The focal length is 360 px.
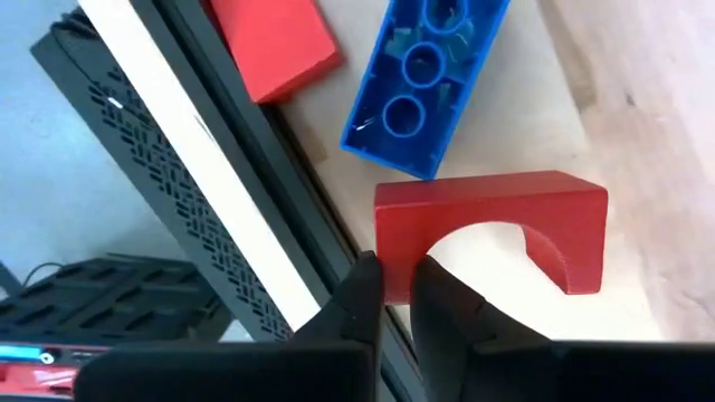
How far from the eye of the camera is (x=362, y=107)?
115 millimetres

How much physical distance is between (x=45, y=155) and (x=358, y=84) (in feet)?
4.371

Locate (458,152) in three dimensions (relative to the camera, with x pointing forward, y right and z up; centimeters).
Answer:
(13.7, 3.7, 2.0)

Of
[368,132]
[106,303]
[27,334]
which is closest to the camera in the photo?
[368,132]

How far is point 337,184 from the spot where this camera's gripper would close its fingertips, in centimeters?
4.7

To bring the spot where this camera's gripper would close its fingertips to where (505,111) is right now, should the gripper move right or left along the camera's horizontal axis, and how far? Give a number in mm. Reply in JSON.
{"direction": "right", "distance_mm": 43}

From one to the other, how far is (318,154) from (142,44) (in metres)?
0.071

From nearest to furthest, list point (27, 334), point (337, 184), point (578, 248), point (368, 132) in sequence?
point (578, 248)
point (368, 132)
point (337, 184)
point (27, 334)

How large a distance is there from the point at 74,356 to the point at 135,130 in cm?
62.3

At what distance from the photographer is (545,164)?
136 mm

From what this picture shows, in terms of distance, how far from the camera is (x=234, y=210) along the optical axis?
0.465 feet

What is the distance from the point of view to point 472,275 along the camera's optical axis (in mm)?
150

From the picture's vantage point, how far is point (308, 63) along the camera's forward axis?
0.360 ft

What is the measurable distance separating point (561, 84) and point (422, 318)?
10.1 cm

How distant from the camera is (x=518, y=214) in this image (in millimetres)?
93

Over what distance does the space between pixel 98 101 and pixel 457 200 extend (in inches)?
18.86

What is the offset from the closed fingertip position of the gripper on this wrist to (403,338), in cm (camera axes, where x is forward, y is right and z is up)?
(4.5, 0.8, -3.9)

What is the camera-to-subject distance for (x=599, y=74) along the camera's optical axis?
0.412 feet

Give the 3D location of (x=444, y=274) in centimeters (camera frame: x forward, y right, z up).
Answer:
(8.6, 2.0, -1.7)

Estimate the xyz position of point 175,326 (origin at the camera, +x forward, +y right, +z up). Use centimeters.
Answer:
(80.9, -41.7, -27.6)

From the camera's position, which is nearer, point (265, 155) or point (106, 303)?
point (265, 155)

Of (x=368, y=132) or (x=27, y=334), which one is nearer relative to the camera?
(x=368, y=132)

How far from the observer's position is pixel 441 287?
78 millimetres

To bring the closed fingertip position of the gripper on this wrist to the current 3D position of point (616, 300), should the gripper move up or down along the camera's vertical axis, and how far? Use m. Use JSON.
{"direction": "down", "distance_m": 0.021}

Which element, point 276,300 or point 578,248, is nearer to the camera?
point 578,248

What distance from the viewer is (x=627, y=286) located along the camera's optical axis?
14.6 cm

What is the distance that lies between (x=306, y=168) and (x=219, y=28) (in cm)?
5.5
